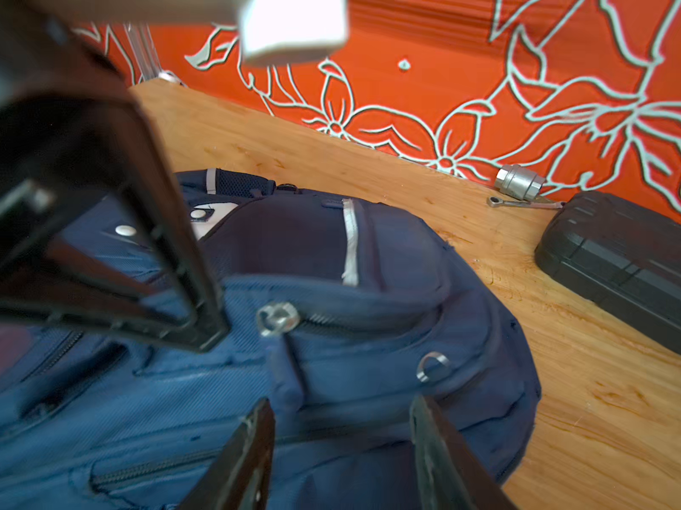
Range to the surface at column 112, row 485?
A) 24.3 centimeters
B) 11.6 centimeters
B)
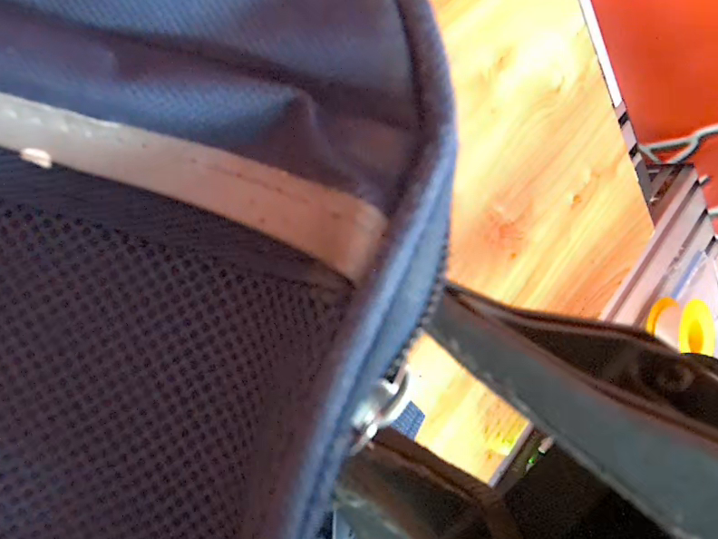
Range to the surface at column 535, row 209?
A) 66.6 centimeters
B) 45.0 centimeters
B)
